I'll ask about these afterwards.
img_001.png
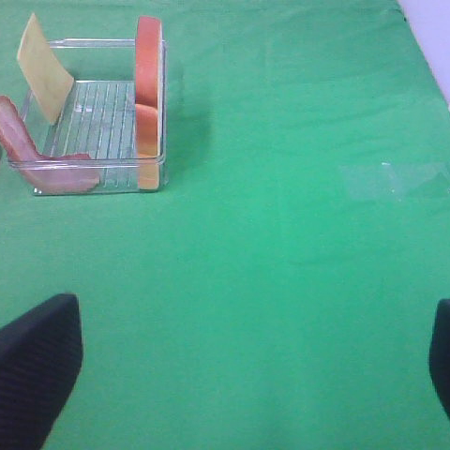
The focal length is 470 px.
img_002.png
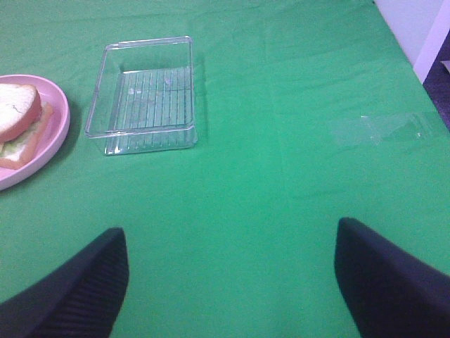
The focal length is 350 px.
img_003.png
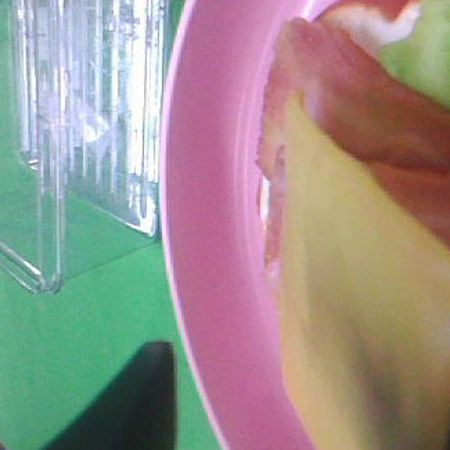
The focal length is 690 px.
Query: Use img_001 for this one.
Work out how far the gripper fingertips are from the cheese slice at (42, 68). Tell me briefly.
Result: Close to 0.444 m.
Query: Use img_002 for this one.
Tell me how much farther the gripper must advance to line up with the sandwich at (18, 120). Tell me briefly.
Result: Around 0.325 m forward.
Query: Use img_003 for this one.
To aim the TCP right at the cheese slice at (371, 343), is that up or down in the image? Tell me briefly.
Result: Up from the camera's view.
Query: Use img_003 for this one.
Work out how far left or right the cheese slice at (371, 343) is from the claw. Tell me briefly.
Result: Around 0.015 m to the right.
